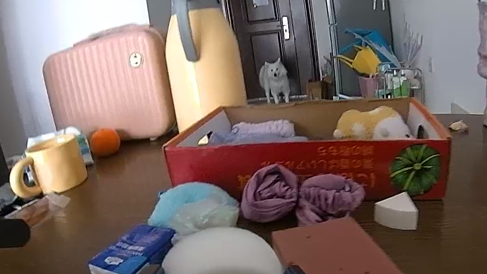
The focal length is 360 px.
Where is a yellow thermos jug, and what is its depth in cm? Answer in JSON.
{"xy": [202, 63], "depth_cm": 59.3}
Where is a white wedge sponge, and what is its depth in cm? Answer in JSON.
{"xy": [395, 211], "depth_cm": 31.1}
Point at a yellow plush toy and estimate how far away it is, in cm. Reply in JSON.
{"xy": [368, 124], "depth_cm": 49.3}
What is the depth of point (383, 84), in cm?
200.1
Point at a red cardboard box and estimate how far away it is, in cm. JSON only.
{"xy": [310, 166], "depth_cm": 37.3}
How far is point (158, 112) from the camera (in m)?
0.704
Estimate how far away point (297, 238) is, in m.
0.272
